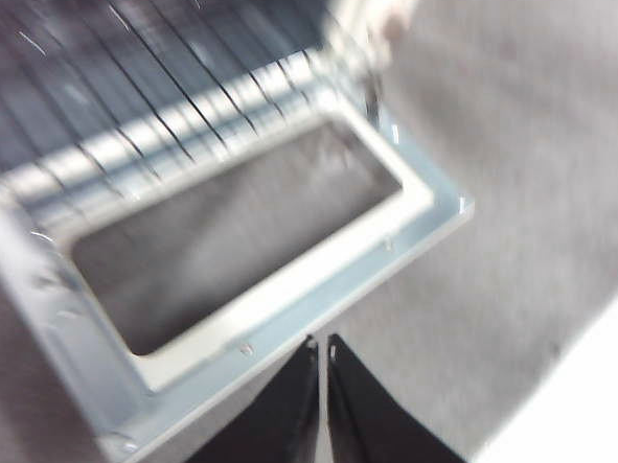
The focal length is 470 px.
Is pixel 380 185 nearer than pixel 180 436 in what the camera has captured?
No

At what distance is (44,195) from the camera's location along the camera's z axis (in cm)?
29.7

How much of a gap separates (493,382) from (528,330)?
5.7 centimetres

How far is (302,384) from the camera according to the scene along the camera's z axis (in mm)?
92

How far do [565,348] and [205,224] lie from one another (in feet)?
0.970

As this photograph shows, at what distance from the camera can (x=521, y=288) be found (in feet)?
1.276

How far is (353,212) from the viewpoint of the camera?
38.8cm

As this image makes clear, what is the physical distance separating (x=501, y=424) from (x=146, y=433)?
0.773ft

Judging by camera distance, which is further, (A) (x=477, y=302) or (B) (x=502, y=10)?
(B) (x=502, y=10)

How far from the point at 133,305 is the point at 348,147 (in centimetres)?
22.1

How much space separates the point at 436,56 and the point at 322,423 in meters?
0.391

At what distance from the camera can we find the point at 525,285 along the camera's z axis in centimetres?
39.1

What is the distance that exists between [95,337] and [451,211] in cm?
25.1

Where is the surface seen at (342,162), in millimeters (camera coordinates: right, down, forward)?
(29, -60, 411)

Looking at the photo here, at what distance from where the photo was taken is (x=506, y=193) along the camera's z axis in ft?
1.431

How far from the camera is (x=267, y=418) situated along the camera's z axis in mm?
81

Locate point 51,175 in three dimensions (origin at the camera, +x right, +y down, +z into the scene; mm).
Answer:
(-152, -33, 288)

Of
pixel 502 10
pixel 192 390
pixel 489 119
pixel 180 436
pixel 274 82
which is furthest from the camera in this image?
pixel 502 10

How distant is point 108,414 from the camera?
0.796ft

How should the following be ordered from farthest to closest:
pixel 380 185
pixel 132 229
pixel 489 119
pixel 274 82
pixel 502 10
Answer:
pixel 502 10 → pixel 489 119 → pixel 380 185 → pixel 274 82 → pixel 132 229

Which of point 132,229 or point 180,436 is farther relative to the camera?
point 132,229

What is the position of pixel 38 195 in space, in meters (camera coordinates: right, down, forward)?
(-0.163, -0.021, 0.294)

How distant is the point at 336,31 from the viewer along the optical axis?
36.2 cm
